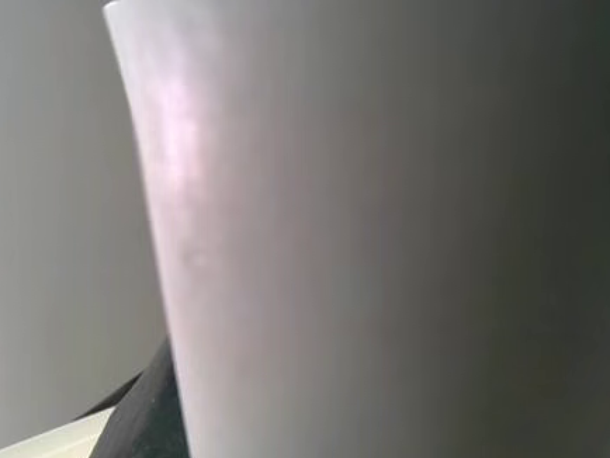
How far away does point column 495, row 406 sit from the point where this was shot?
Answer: 56 mm
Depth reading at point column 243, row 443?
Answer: 63 mm
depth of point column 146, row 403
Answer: 70 mm
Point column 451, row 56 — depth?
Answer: 46 mm
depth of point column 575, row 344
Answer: 54 mm
